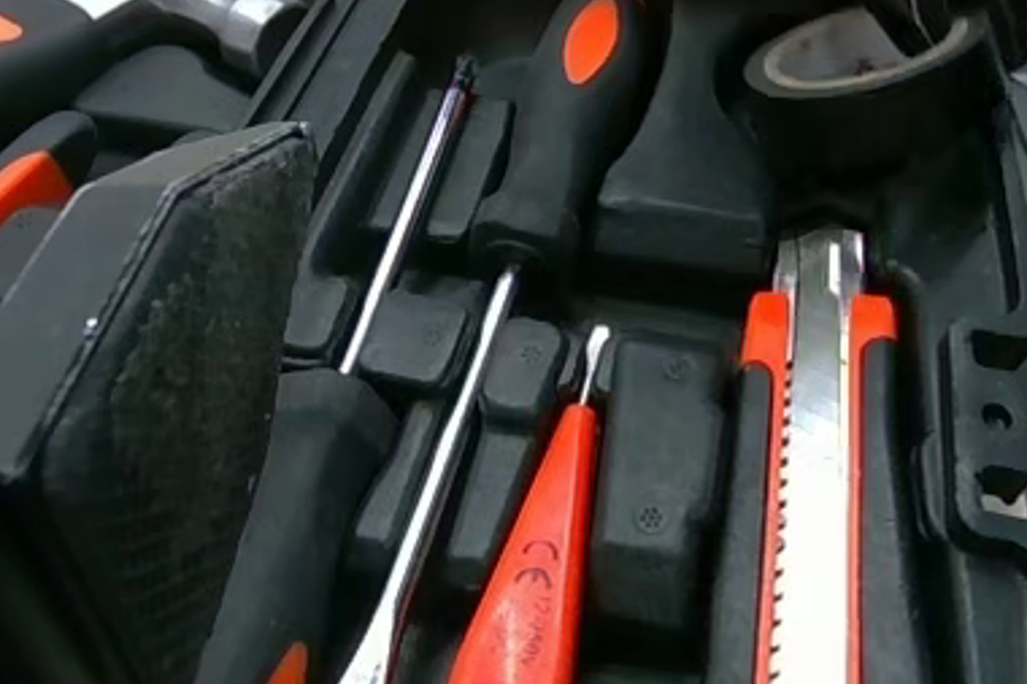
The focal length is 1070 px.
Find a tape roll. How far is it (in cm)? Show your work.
Location: (839, 101)
Endpoints: (752, 121), (997, 54)
Size in the image = sqrt((997 - 752)^2 + (121 - 54)^2) = 254 px
Physical size ≈ 5.2 cm
Depth = focal length * physical size / size in the image = 1070 * 5.2 / 254 = 21.9 cm
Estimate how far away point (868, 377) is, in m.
0.189
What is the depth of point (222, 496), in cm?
7.5
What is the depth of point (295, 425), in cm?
17.7
